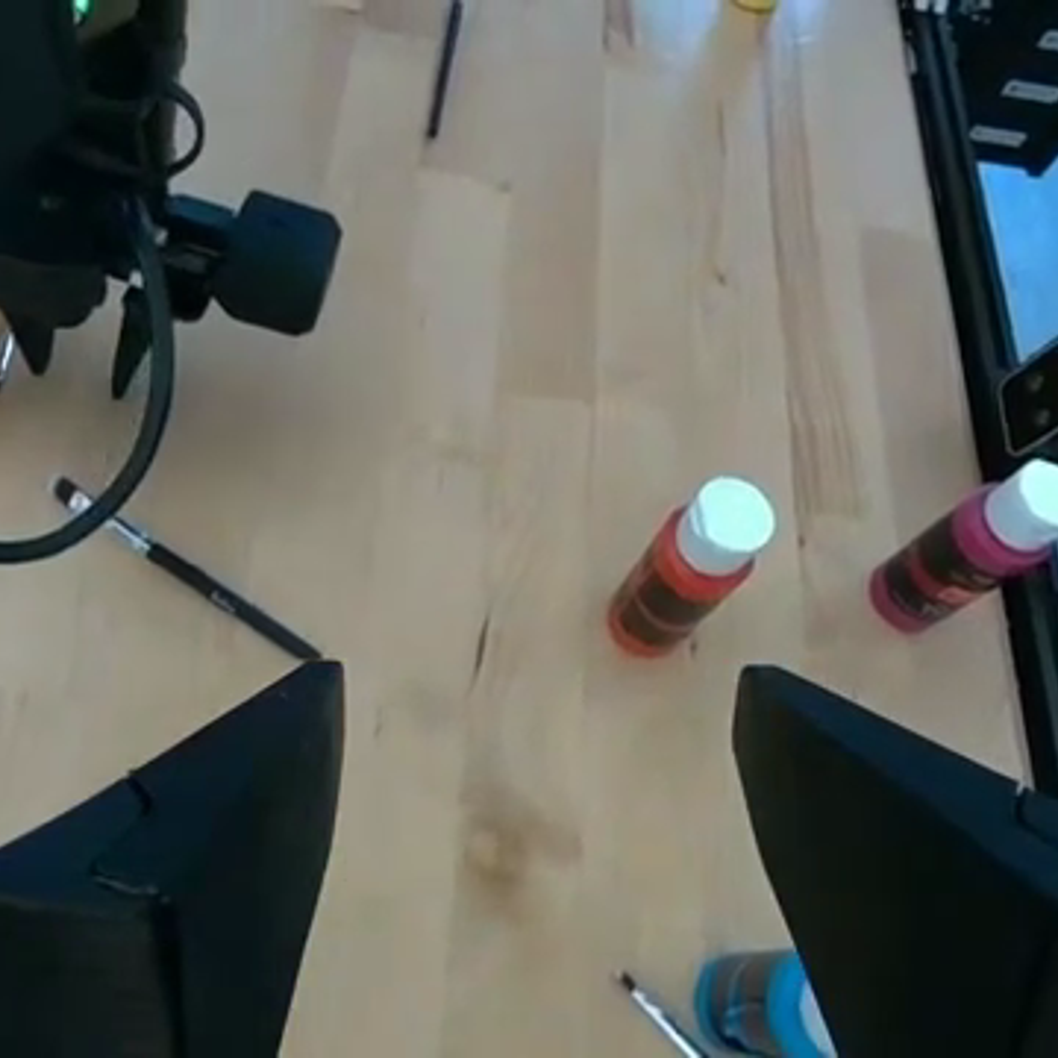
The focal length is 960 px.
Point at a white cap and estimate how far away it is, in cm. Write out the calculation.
Pixel: (724, 530)
Opposite edges: (688, 562), (759, 491)
Span in pixels = √((759 - 688)² + (562 - 491)²) = 100 px
Actual span ≈ 3.2 cm
Distance from the camera = focal length · actual span / span in pixels = 960 · 3.2 / 100 = 30.7 cm
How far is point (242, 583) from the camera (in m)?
0.385
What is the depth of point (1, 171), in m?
0.265
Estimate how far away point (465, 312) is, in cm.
45.5
